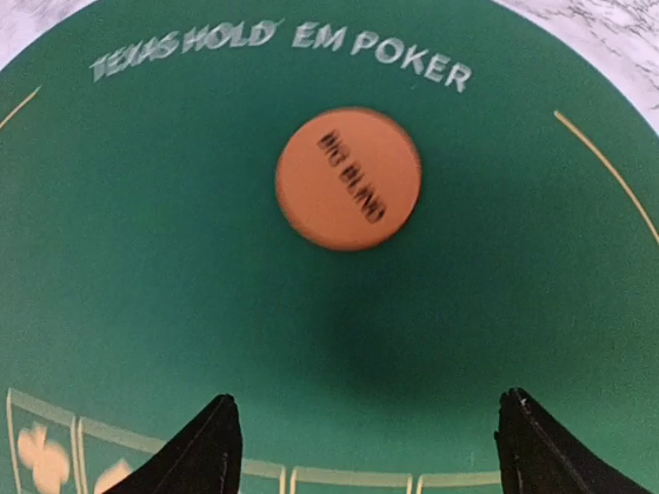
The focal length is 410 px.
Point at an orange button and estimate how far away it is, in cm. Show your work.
Location: (348, 167)
Edges: (277, 179), (420, 179)
Span in pixels = 420 − 277 = 143 px
Real span ≈ 5.0 cm
Depth = focal length × real span / span in pixels = 410 × 5.0 / 143 = 14.3 cm
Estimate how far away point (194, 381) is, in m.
0.13
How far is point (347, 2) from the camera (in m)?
0.16
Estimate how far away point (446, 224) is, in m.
0.14
